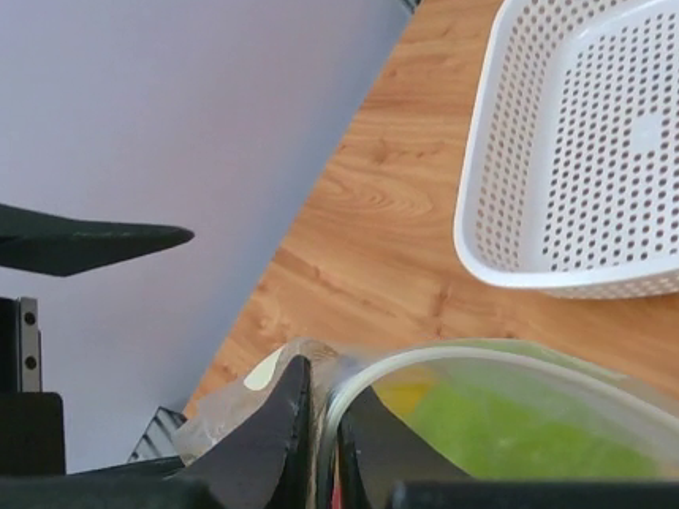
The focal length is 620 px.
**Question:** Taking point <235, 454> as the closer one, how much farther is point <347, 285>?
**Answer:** 0.634 metres

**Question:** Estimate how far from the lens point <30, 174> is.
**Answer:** 0.720 metres

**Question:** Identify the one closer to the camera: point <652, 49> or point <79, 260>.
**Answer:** Point <79, 260>

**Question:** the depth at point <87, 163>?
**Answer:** 0.755 metres

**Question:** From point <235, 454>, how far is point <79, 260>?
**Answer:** 0.199 metres

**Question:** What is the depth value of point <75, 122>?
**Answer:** 0.736 metres

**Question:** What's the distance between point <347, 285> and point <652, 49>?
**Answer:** 0.386 metres

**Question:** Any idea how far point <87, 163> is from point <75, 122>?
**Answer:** 0.051 metres

